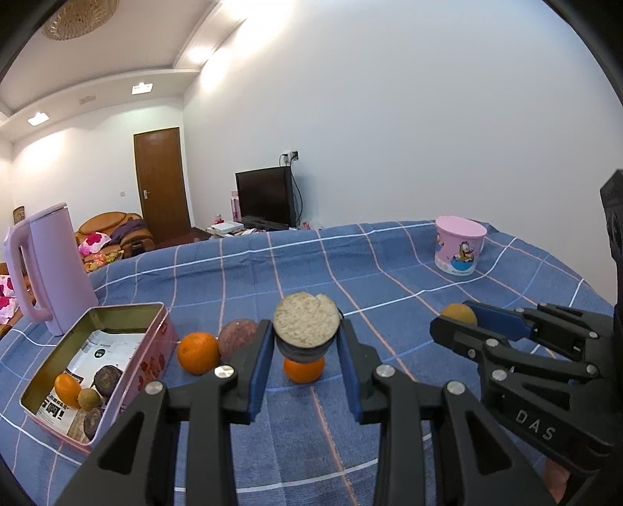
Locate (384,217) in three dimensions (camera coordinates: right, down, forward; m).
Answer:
(0.438, -0.268, 1.248)

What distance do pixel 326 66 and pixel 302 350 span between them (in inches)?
65.77

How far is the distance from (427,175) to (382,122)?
1.222 feet

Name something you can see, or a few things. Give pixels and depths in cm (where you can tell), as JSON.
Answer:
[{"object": "open pink tin", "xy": [154, 350], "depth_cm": 19.5}, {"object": "brown-purple round fruit", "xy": [238, 339], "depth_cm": 20.1}, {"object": "pink kettle", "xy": [55, 269]}, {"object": "orange", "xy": [304, 370], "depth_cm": 18.3}]

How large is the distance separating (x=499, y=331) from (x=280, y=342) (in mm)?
138

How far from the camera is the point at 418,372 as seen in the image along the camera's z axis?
0.188 metres

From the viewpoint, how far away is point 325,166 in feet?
4.738

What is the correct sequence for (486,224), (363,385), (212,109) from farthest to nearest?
(212,109), (486,224), (363,385)

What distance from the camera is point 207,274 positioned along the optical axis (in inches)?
14.88

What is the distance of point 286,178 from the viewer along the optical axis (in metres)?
1.540

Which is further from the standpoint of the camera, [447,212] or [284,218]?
[284,218]

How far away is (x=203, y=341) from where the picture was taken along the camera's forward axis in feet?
0.683

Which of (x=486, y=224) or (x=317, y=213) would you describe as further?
(x=317, y=213)

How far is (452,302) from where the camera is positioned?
0.930 feet

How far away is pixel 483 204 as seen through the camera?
2.609 feet

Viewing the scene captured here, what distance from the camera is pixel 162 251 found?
40.1cm

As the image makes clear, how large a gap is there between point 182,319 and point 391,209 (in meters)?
1.168

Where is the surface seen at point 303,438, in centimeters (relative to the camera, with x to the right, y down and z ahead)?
(-0.1, 12.7, 14.2)
